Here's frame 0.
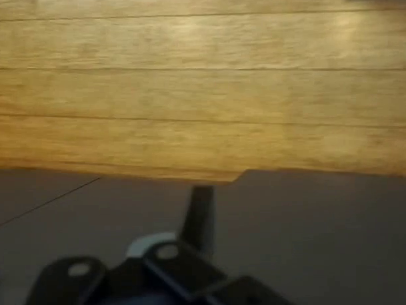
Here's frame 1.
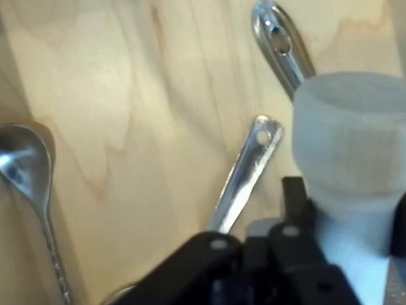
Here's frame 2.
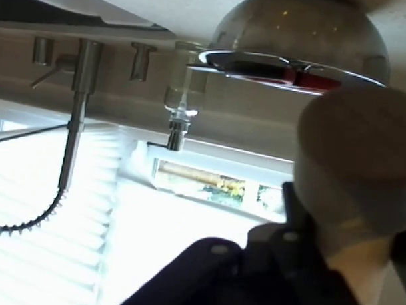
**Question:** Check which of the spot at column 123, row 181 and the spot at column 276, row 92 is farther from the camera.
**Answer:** The spot at column 123, row 181.

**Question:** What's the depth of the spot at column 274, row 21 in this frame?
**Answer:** Roughly 1.4 ft.

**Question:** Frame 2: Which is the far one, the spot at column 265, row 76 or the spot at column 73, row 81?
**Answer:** The spot at column 73, row 81.

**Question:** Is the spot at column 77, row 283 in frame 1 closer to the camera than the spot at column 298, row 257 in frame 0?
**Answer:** Yes.

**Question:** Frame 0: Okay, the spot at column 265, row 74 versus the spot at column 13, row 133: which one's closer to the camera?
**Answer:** The spot at column 265, row 74.

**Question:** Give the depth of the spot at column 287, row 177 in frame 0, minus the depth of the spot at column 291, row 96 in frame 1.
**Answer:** 3.0 ft.

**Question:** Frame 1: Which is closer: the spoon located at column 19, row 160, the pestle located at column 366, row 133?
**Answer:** The pestle.

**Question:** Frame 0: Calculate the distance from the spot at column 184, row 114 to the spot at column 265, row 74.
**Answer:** Roughly 0.8 ft.

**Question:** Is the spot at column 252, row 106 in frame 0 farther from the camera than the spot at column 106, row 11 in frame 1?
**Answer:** Yes.

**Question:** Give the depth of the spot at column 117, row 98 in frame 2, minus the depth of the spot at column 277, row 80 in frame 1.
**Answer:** 2.9 ft.

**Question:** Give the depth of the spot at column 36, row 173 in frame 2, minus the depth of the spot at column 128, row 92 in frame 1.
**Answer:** 3.2 ft.

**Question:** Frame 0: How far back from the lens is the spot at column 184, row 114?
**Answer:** Roughly 4.4 ft.

